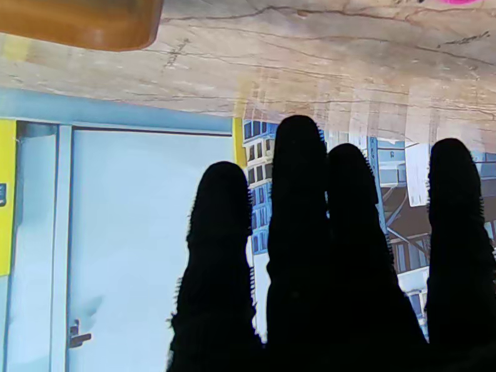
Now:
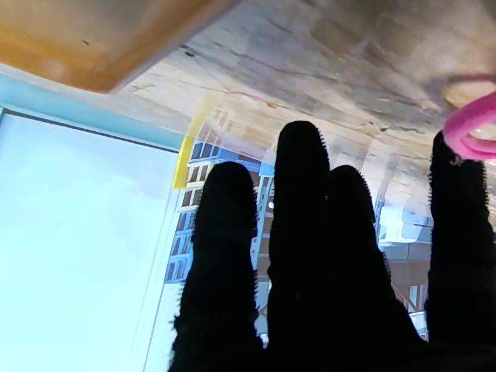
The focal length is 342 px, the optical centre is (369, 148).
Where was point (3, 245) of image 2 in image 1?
[108, 245]
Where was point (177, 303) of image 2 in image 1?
hidden
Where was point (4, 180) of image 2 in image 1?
[92, 189]
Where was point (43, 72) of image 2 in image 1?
[86, 43]
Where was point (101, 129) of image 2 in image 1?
[159, 127]
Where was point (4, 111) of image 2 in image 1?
[73, 128]
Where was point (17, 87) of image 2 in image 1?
[77, 103]
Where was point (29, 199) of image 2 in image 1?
[117, 202]
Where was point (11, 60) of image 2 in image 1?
[56, 38]
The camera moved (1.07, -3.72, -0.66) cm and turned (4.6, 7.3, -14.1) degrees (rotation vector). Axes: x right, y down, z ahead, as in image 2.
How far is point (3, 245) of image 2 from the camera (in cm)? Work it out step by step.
Same point in image 1: (108, 245)
Lens distortion: too large to triangulate
Estimated depth ~ 30.3 cm
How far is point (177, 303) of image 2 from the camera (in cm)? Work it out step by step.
Same point in image 1: hidden, so can't triangulate
Estimated depth ~ 40.0 cm
